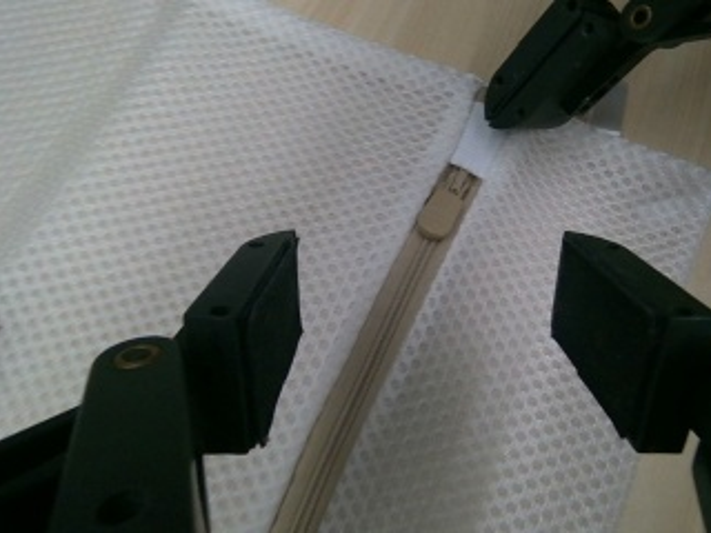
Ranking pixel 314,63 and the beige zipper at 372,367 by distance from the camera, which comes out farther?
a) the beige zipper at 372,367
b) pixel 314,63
b) pixel 314,63
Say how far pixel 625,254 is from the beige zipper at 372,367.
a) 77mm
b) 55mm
a) 77mm
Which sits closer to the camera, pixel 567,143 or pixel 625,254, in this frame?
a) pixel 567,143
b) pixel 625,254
b) pixel 625,254
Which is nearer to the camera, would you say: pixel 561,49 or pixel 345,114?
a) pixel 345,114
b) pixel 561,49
b) pixel 561,49
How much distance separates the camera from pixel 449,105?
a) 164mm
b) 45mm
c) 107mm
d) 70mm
a) 164mm
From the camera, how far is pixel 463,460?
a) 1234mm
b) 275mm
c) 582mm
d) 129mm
d) 129mm
